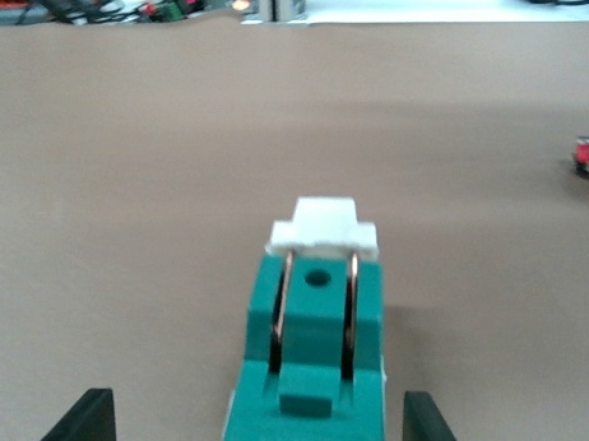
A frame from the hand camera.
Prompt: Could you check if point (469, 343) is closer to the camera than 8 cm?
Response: Nope.

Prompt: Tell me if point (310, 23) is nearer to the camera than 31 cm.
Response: Nope.

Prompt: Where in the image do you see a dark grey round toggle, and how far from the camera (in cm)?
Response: I don't see any dark grey round toggle in this image.

